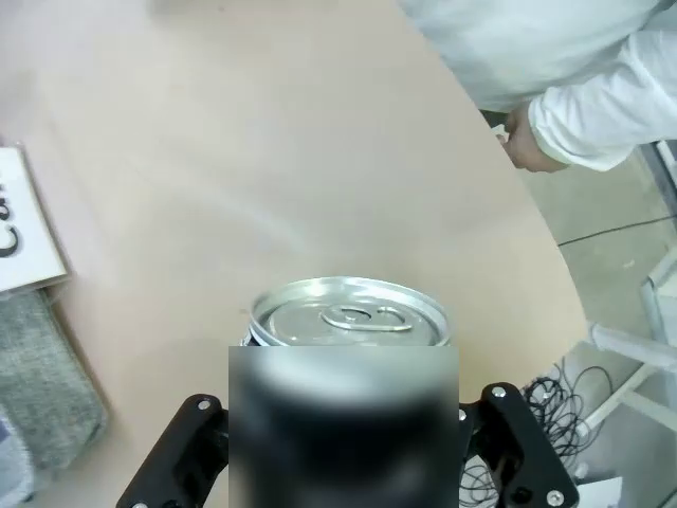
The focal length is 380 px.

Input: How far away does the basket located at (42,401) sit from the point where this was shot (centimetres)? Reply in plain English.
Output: The camera is separated from the basket located at (42,401) by 15.9 cm.
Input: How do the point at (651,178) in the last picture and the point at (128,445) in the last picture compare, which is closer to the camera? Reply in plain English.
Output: Between the point at (651,178) in the last picture and the point at (128,445) in the last picture, the one more in the foreground is the point at (128,445) in the last picture.
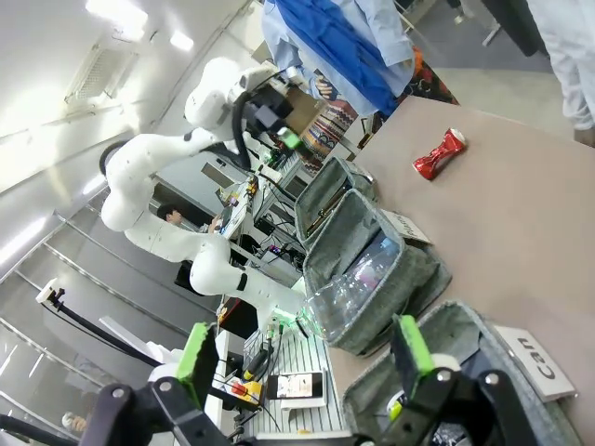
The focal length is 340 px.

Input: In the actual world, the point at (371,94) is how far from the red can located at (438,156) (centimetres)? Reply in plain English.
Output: The real-world distance between the point at (371,94) and the red can located at (438,156) is approximately 57.3 cm.
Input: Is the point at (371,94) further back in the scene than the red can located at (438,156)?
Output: yes
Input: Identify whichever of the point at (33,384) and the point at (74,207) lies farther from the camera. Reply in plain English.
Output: Of the point at (33,384) and the point at (74,207), the camera is farther from the point at (74,207).
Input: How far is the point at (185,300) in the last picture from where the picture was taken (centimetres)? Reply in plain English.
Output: The scene depth at the point at (185,300) in the last picture is 452.9 cm.
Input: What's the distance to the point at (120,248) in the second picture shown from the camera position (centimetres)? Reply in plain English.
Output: From the lens, the point at (120,248) in the second picture shown is about 411.9 cm away.
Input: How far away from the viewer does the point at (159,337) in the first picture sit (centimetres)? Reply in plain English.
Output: The depth of the point at (159,337) in the first picture is 20.9 cm.
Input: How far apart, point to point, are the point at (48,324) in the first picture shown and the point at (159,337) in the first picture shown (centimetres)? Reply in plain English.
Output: A string stretched from the point at (48,324) in the first picture shown to the point at (159,337) in the first picture shown would measure 7.9 cm.
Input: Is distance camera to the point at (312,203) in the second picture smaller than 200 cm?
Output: yes
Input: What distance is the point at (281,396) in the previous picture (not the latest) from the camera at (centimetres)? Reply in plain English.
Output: From where the picture was taken, the point at (281,396) in the previous picture (not the latest) is about 9.6 cm away.
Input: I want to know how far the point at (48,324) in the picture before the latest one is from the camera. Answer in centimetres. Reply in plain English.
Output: The scene depth at the point at (48,324) in the picture before the latest one is 19.1 cm.
